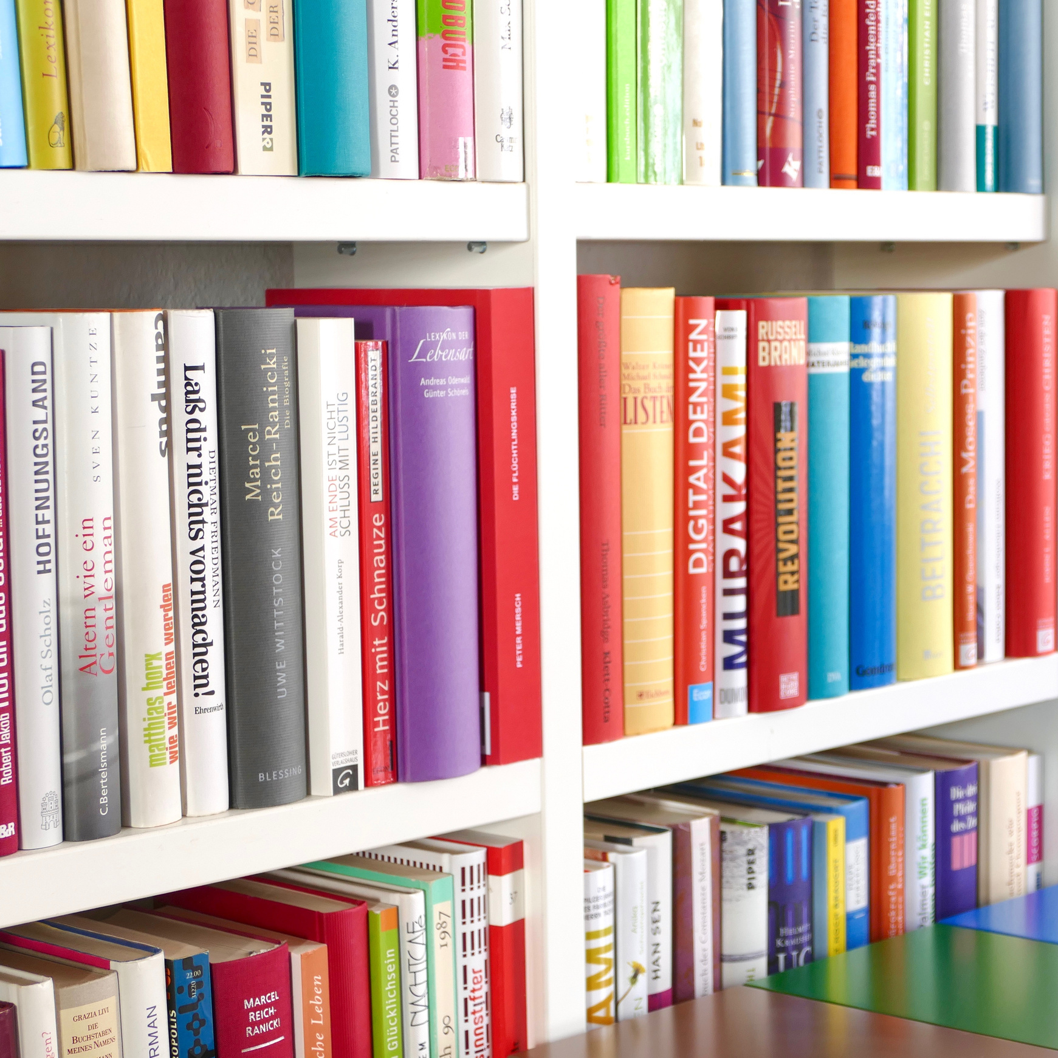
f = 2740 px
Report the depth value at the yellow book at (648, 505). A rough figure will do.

1.4 metres

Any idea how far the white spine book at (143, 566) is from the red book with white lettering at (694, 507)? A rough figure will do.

0.3 metres

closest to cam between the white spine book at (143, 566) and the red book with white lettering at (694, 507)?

The white spine book

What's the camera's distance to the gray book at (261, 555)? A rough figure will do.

1.2 metres

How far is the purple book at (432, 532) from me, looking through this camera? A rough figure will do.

1.3 metres

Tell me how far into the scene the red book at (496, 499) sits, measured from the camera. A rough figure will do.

1.3 metres

